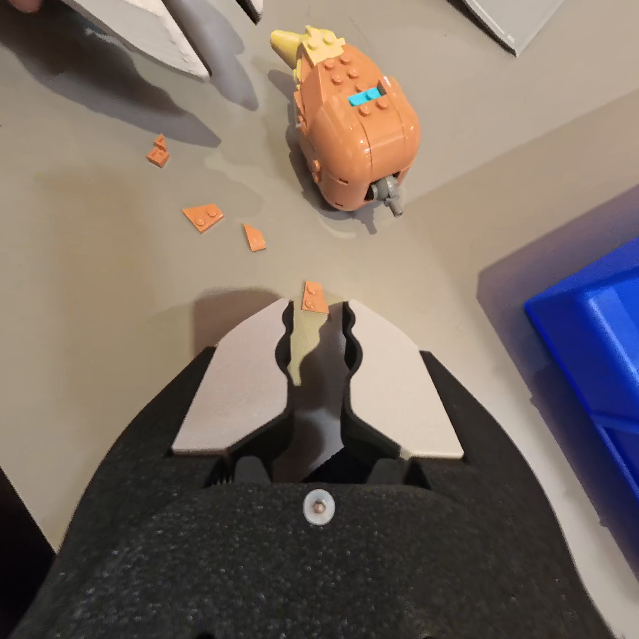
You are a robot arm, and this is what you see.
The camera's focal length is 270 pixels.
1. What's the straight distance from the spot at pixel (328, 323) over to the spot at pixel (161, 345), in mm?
approximately 90 millimetres
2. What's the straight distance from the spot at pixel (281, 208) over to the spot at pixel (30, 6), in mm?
approximately 124 millimetres
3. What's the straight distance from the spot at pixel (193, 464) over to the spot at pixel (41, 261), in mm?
approximately 156 millimetres
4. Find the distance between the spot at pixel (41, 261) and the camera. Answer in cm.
approximately 14.1 centimetres
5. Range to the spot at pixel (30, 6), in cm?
approximately 10.9 centimetres
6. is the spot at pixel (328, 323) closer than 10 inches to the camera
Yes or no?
yes
